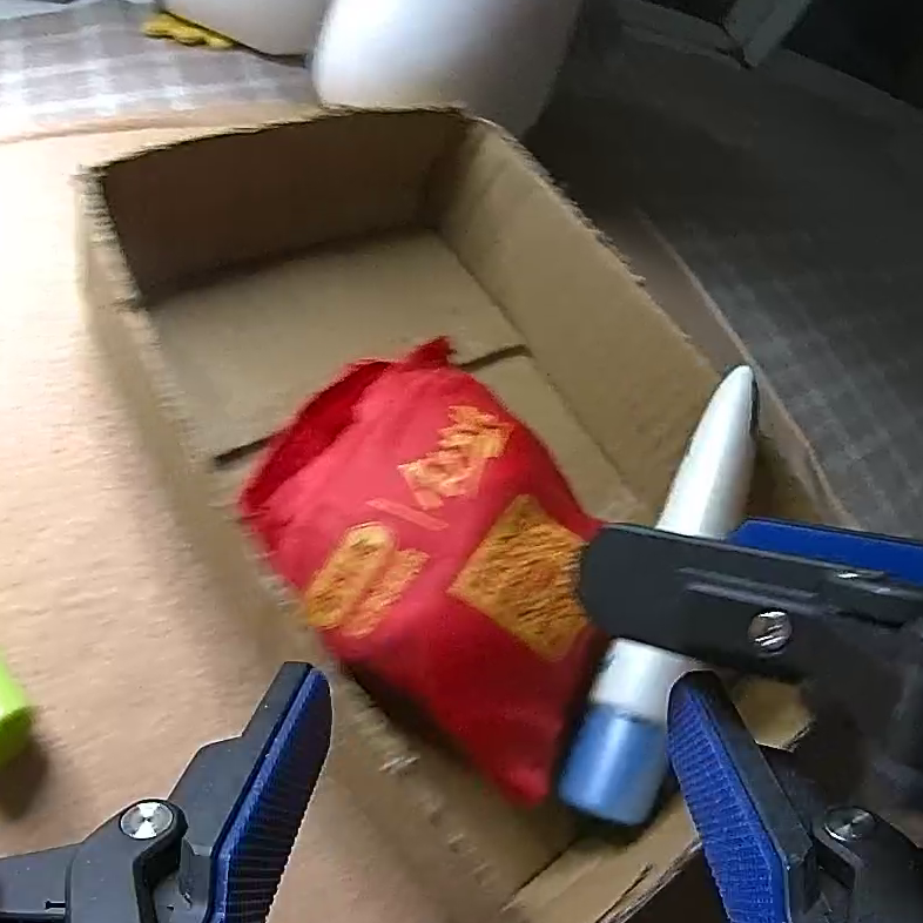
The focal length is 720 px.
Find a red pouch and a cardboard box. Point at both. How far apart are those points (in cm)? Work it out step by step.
Red pouch: pixel (426, 531), depth ≈ 19.0 cm
Cardboard box: pixel (250, 261), depth ≈ 26.6 cm
Gap in the image plane ≈ 12.9 cm
Depth gap = 26.6 - 19.0 = 7.6 cm
Total distance = √(gap in the image plane² + depth gap²) = √(12.9² + 7.6²) = 15.0 cm
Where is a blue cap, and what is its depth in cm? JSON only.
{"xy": [615, 765], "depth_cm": 18.3}
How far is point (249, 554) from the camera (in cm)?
15.4
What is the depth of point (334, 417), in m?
0.215
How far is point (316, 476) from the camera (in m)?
0.198
